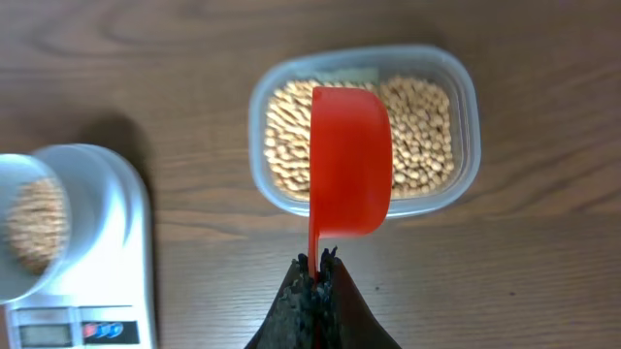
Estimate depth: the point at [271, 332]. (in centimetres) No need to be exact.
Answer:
6 centimeters
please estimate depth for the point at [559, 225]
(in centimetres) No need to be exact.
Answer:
26 centimeters
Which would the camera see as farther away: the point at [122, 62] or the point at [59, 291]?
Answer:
the point at [122, 62]
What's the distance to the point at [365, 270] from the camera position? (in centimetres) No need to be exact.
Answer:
28 centimeters
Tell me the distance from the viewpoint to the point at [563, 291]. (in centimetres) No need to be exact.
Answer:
26 centimeters
